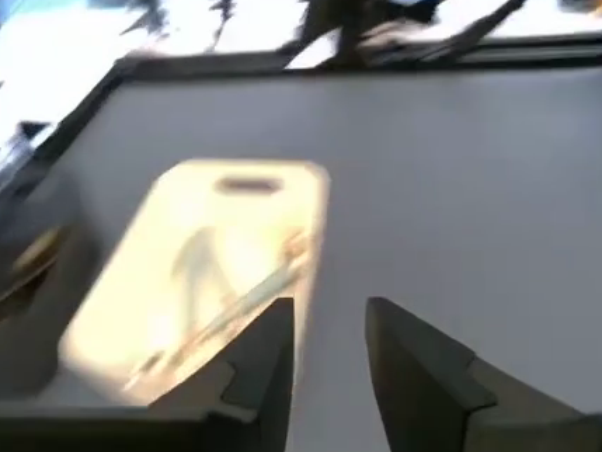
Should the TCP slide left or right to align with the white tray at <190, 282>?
left

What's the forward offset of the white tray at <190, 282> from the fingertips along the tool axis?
25.4 cm

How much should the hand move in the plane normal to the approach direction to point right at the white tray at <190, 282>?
left: 9.3 cm, down: 11.4 cm

